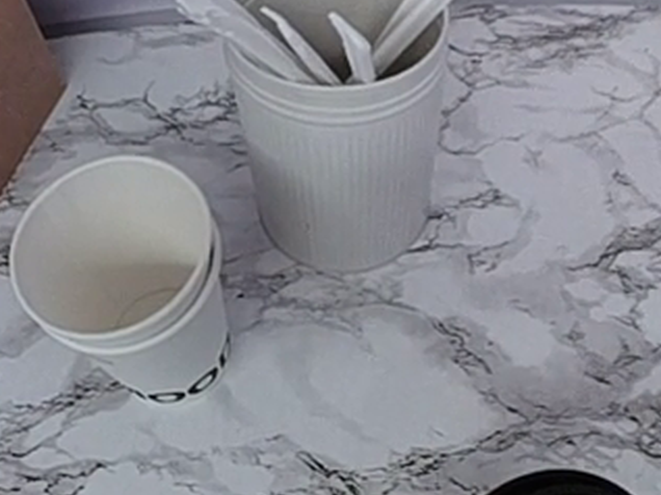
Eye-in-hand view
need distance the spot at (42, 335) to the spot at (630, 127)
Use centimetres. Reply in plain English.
My estimate is 40.7 centimetres.
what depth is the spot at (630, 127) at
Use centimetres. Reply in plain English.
It's 46.4 centimetres away.
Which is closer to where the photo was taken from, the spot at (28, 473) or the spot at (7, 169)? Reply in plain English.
The spot at (28, 473), by the look of it.
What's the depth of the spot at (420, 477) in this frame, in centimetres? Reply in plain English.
The spot at (420, 477) sits about 35.4 centimetres away.
